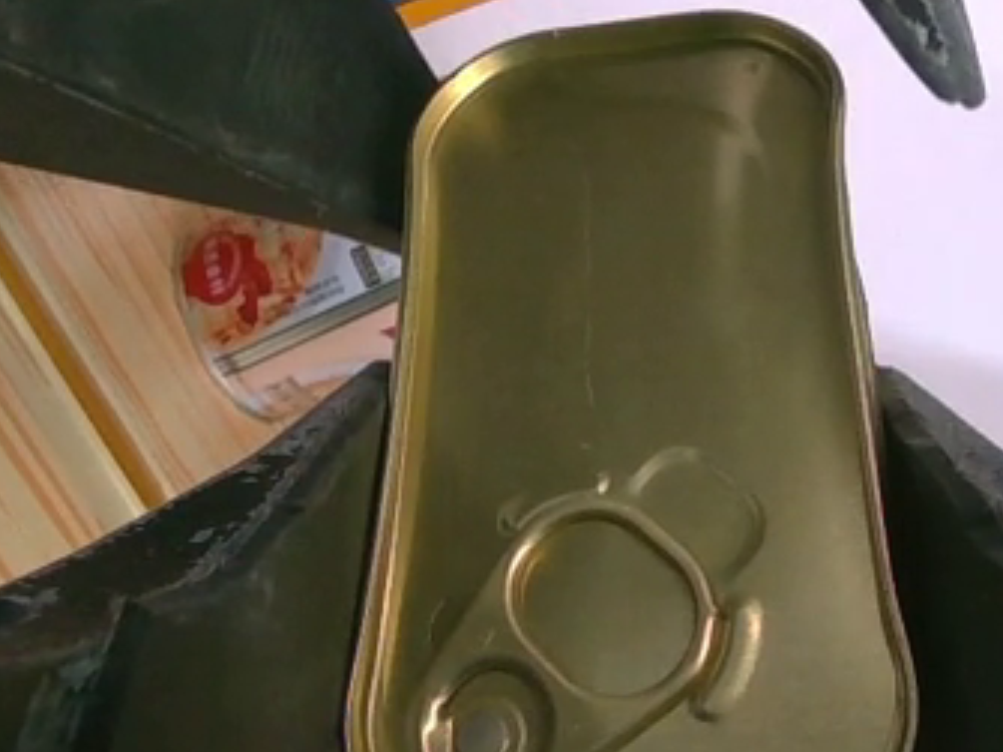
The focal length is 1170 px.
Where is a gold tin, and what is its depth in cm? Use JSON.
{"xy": [636, 675], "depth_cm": 10.9}
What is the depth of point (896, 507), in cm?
12.0
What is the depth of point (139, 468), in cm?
26.1
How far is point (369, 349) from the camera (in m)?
0.340
